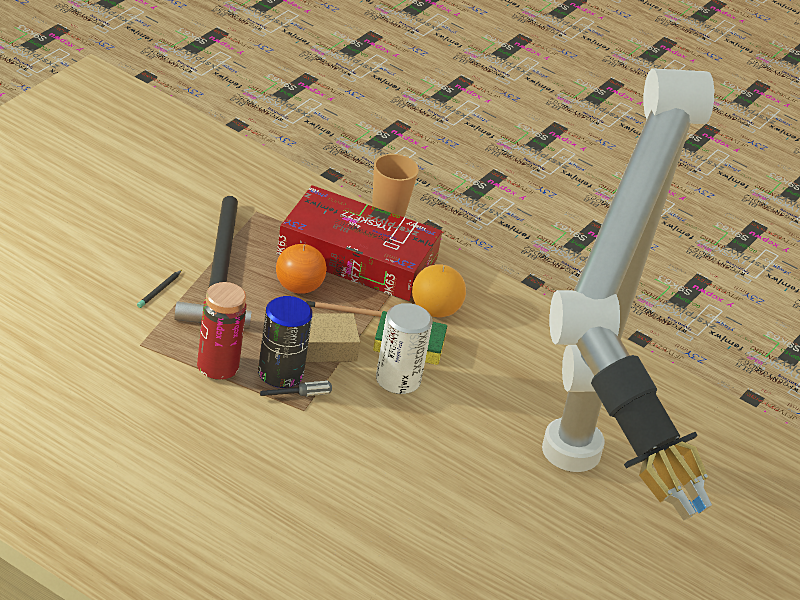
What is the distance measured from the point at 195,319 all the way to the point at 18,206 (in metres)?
0.376

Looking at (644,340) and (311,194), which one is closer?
(311,194)

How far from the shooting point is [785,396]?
170.81 inches

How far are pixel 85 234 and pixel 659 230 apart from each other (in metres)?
1.677

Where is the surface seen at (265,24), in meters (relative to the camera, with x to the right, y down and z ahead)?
(-0.309, -0.634, 5.119)

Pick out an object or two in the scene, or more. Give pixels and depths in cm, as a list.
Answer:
- screwdriver (303,389): 314.9 cm
- can (403,348): 313.9 cm

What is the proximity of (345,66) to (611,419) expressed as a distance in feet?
6.520

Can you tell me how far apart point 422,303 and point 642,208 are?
28.13 inches

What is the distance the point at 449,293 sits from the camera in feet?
10.820

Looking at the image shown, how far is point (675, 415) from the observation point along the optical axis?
3.246m

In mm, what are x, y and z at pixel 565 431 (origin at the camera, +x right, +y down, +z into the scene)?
(231, 183, 3104)

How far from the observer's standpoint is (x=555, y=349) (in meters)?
3.325

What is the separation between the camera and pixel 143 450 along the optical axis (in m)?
3.035

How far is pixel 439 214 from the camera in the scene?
4.643 meters

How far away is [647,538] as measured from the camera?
3.038 metres

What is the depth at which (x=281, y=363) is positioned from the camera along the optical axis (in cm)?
313.6

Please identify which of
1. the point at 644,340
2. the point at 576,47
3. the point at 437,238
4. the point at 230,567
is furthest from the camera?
the point at 576,47

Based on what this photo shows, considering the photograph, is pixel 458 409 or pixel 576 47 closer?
pixel 458 409
